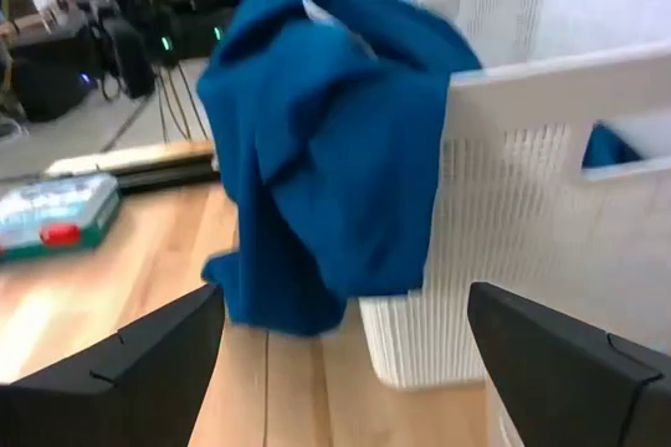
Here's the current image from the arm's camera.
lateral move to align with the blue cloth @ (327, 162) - Left 0.5 cm.
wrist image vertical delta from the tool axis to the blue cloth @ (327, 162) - Up 2.7 cm.
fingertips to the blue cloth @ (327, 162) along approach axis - 5.1 cm.
